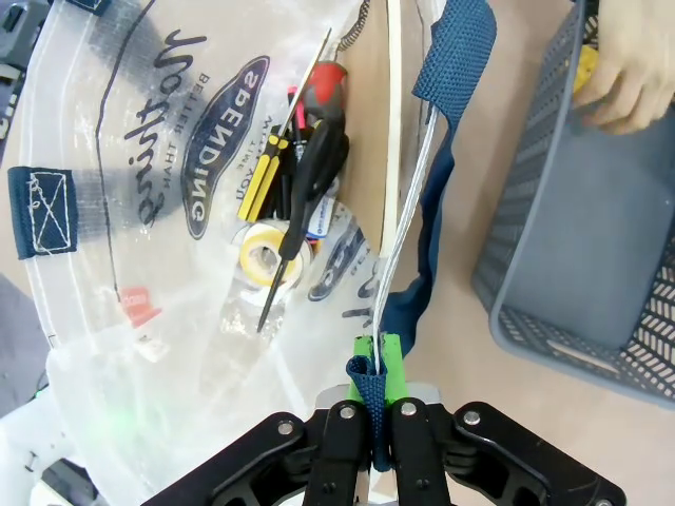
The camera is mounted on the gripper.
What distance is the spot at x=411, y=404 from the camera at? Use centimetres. 10.1 cm.
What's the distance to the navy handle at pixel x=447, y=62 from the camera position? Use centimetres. 9.9 cm.
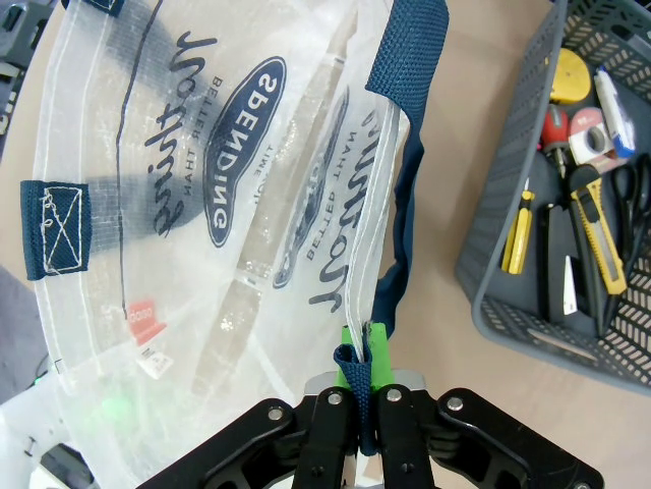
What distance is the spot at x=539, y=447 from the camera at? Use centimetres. 7.1 cm.
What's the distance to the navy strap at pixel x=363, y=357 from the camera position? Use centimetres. 11.9 cm.
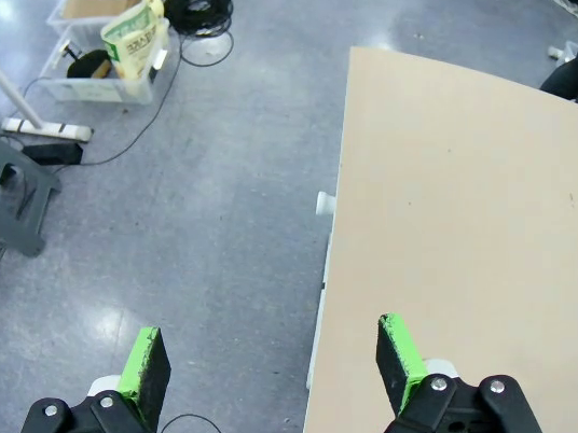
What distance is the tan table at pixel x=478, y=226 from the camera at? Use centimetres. 41.0 cm.
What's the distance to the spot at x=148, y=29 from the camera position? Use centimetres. 134.5 cm.
